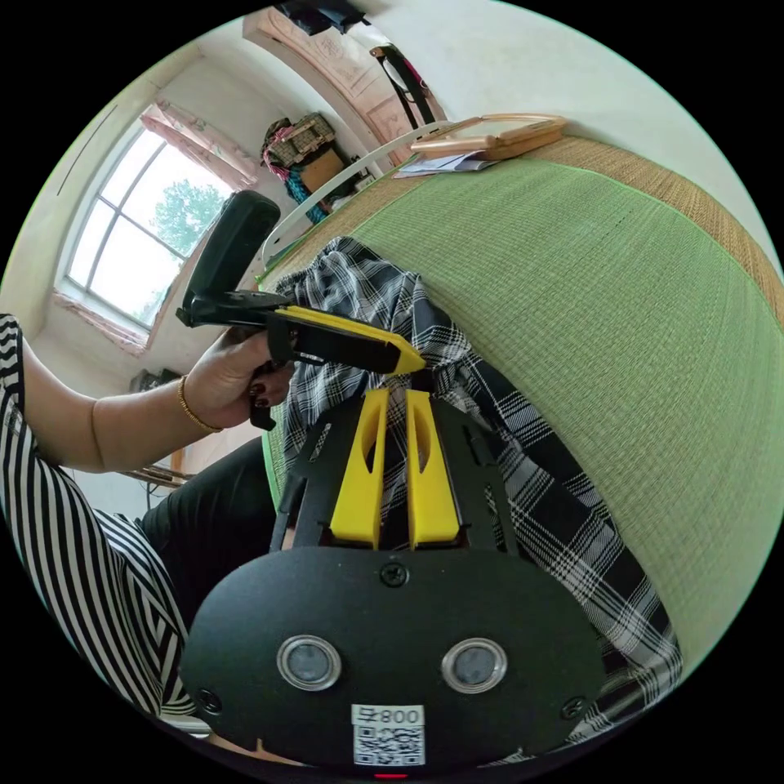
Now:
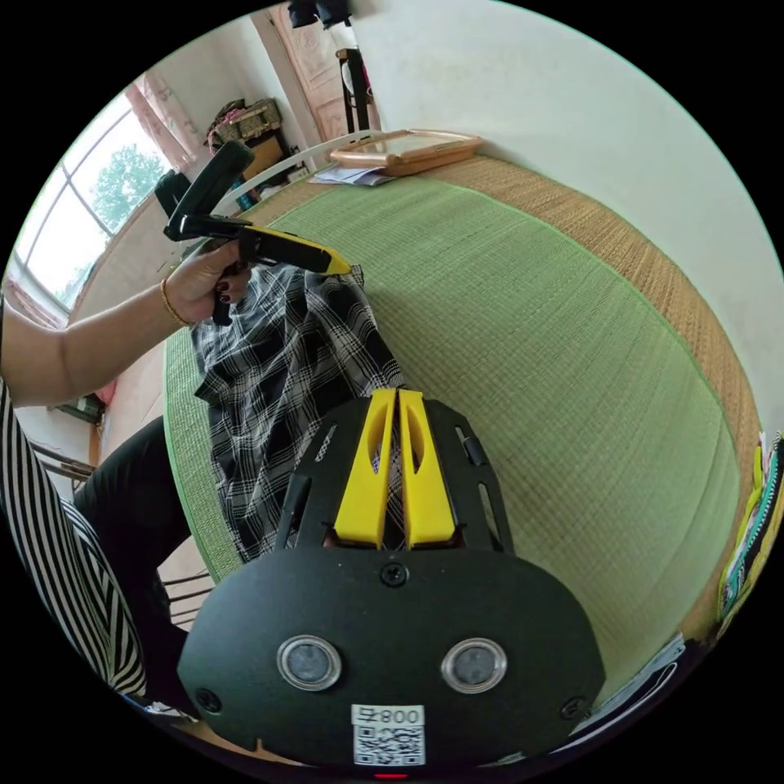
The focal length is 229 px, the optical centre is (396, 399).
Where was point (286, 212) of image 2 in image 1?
[377, 211]
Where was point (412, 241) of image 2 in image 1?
[563, 225]
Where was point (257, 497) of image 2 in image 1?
hidden
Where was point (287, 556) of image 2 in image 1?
on the gripper
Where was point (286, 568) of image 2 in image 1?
on the gripper
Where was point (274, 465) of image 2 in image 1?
hidden
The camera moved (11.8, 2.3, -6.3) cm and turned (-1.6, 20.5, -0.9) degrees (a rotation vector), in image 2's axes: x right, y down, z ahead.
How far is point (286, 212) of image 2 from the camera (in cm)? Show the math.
Match in image 1: (377, 211)
Lens distortion: too large to triangulate
Estimated depth ≈ 46.6 cm
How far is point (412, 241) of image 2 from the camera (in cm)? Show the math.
Match in image 1: (563, 225)
Lens distortion: too large to triangulate
Estimated depth ≈ 32.8 cm
